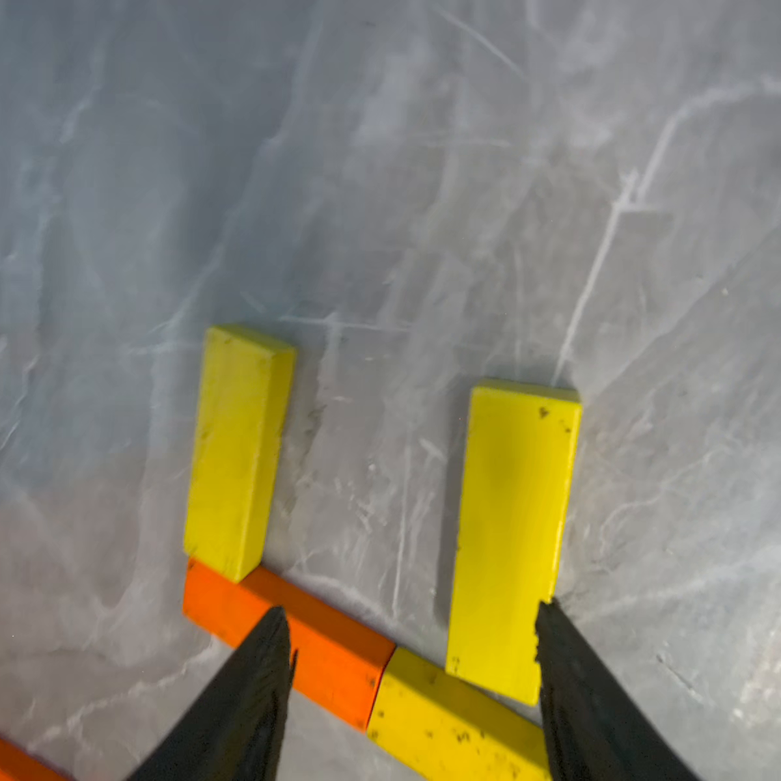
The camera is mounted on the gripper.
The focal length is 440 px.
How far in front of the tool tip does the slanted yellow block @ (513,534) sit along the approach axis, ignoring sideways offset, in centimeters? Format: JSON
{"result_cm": 3.3}
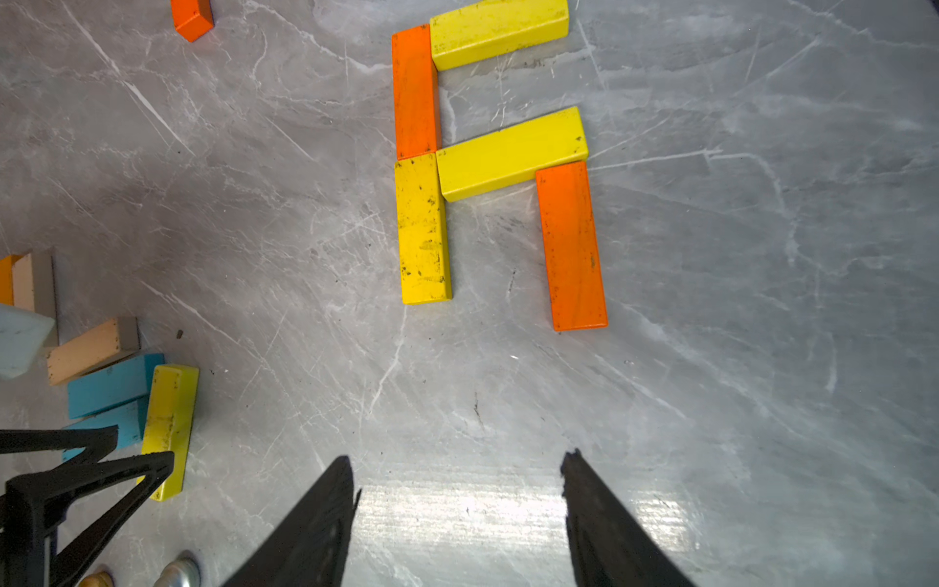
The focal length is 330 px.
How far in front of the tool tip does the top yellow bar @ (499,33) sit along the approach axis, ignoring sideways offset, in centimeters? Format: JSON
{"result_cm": 19.7}
